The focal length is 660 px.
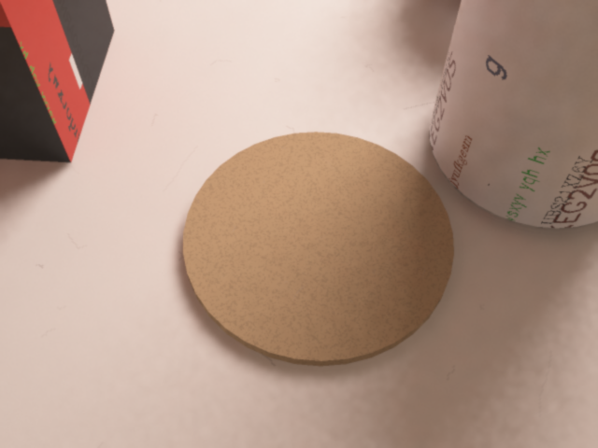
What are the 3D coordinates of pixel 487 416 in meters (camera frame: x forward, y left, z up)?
(0.183, -0.053, -0.054)

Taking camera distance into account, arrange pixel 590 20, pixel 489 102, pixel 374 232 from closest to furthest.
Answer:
pixel 590 20 → pixel 489 102 → pixel 374 232

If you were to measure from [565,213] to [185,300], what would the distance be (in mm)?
122

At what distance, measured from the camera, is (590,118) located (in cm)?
17.1

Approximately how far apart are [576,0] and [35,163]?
17.9 cm

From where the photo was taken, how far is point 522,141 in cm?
18.6

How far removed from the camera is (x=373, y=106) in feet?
0.81

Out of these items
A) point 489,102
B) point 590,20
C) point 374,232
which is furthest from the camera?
point 374,232

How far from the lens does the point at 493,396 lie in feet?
0.61

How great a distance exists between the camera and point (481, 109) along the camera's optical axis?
191 millimetres

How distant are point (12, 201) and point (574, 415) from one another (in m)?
0.19

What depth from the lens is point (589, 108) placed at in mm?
169

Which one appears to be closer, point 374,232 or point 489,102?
point 489,102

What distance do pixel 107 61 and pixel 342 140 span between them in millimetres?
102

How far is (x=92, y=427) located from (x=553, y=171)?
0.490 feet

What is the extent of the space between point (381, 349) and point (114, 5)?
0.19m

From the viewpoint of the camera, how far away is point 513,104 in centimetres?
18.0

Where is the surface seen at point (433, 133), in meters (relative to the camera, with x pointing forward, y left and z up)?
(0.228, -0.047, 0.032)

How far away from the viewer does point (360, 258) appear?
0.21 meters

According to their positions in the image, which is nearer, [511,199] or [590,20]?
[590,20]

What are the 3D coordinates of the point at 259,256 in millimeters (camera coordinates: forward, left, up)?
(207, 13, -10)

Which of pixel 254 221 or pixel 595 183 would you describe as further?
pixel 254 221

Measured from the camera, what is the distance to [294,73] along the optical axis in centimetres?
25.8
